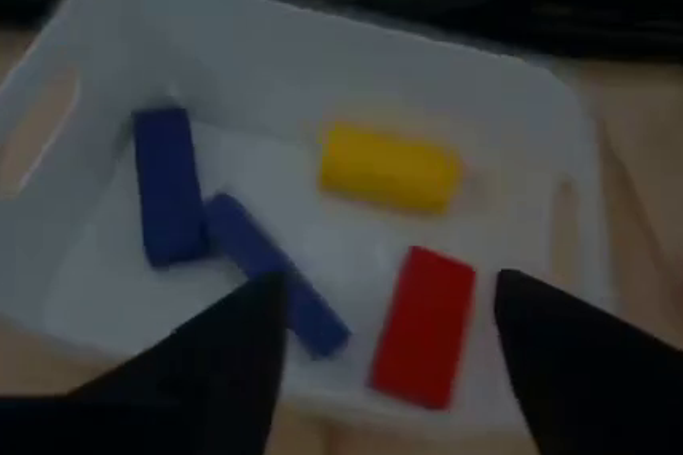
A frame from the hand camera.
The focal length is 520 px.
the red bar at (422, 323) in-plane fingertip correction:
0.7 inches right / 2.4 inches down.
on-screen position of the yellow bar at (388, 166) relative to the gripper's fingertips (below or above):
Above.
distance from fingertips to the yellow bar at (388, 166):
4.9 inches.
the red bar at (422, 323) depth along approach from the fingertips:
3.3 inches.
